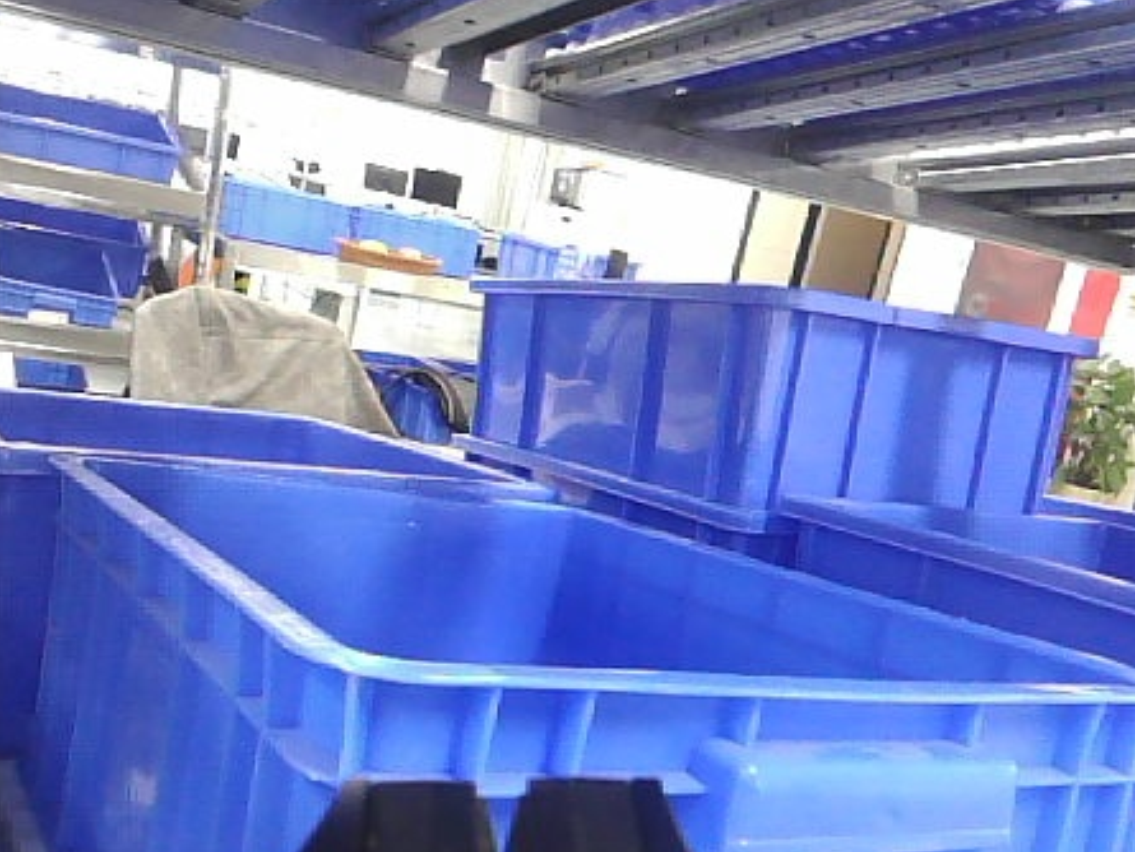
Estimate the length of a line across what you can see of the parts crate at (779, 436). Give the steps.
Actual size ~ 15.7 cm
Edges: (776, 517), (785, 290)
Apparent size = sqrt((785 - 776)**2 + (517 - 290)**2) = 227 px
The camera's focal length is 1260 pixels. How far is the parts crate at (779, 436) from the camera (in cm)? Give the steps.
Distance = focal length * actual size / apparent size = 1260 * 15.7 / 227 = 87.1 cm
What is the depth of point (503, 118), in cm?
112.6
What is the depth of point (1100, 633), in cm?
63.4
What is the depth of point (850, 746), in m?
0.35
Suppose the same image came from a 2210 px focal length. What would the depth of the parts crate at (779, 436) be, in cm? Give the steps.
Distance = focal length * actual size / apparent size = 2210 * 15.7 / 227 = 152.9 cm
